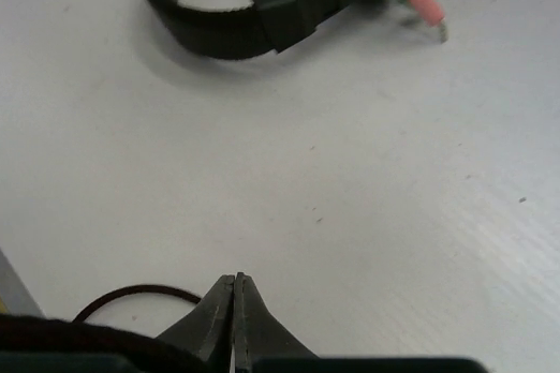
The estimated depth of the pink plug seen at (420, 3) from the camera is 20.7 centimetres.
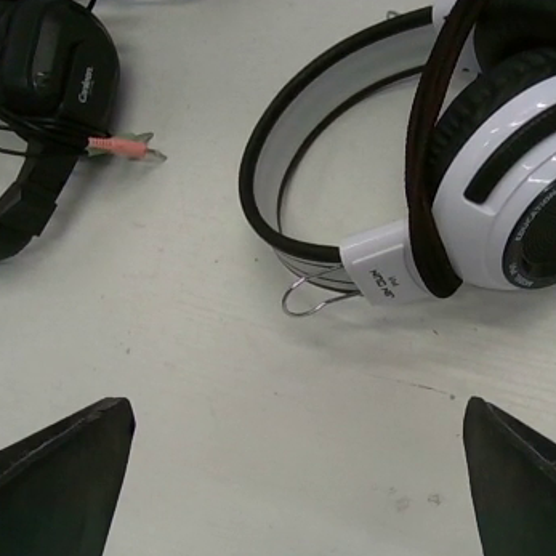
The estimated depth of the white headband seen at (289, 125) from the camera is 34.4 centimetres.
